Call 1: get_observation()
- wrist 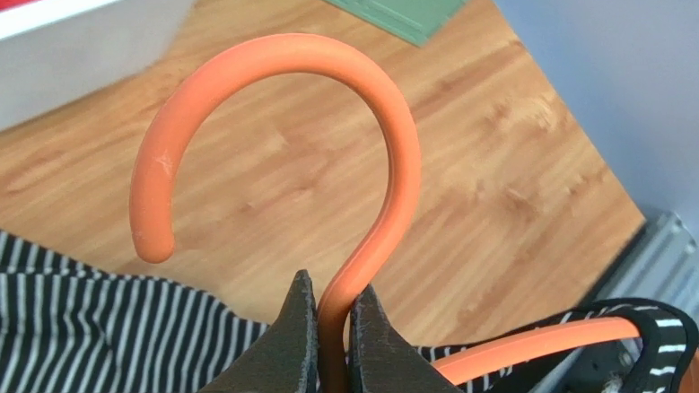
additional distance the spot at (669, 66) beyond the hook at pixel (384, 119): 503 millimeters
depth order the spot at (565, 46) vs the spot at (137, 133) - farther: The spot at (565, 46)
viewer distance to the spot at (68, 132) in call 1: 417 millimeters
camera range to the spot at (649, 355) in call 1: 201 millimeters
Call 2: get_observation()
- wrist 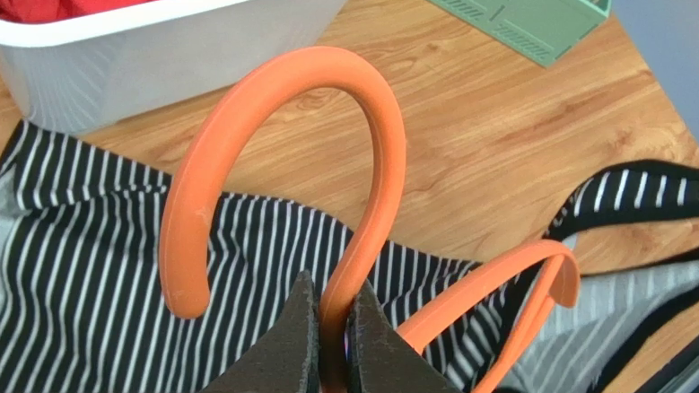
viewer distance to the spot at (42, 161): 387 millimeters
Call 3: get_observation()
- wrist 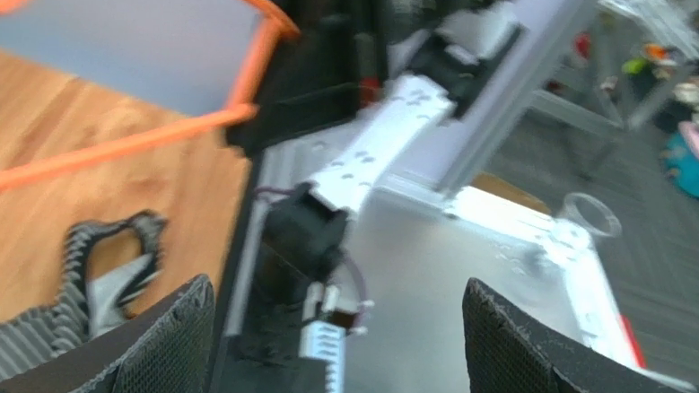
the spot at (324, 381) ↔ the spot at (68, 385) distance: 562 millimeters
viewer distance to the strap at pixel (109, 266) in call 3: 607 millimeters
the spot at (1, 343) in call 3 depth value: 479 millimeters
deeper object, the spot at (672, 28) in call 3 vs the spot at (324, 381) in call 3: The spot at (672, 28) in call 3
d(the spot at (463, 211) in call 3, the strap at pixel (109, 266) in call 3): 552 millimeters
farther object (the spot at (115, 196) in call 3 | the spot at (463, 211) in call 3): The spot at (463, 211) in call 3
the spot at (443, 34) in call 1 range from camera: 635 millimeters
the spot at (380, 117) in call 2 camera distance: 118 millimeters
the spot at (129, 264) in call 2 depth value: 387 millimeters
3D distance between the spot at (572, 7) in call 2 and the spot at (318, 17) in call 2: 263 millimeters
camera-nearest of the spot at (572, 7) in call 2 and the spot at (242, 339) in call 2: The spot at (242, 339) in call 2
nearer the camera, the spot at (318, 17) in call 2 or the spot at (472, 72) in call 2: The spot at (318, 17) in call 2
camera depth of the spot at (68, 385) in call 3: 78 millimeters
